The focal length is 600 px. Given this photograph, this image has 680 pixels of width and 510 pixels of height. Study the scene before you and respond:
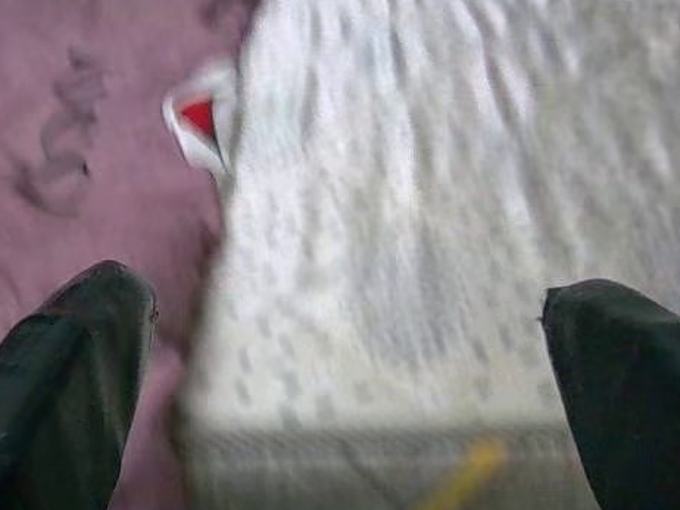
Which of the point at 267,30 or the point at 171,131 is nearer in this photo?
the point at 171,131

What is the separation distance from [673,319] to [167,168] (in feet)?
1.02

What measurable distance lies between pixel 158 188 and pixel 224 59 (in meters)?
0.16

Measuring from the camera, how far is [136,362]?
92 millimetres

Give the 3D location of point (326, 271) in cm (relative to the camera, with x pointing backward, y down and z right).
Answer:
(-32.3, 0.9, -0.8)

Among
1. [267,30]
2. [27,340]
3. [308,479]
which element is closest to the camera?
[27,340]

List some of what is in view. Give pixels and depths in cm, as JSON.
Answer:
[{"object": "yellow strip", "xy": [434, 507], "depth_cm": 25.5}]

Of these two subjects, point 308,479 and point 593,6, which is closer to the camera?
point 308,479

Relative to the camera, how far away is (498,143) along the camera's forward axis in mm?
409

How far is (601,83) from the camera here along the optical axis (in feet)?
1.52

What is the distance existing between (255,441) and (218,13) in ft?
1.29

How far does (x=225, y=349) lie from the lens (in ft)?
0.94

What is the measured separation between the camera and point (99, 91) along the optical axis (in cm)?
40.5

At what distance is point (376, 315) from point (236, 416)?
0.09m

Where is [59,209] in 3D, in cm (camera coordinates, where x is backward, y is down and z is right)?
(-31.4, -2.4, -15.1)

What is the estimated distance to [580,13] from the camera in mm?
553

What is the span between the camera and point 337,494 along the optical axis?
25.3 cm

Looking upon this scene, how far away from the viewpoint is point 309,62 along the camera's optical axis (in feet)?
1.63
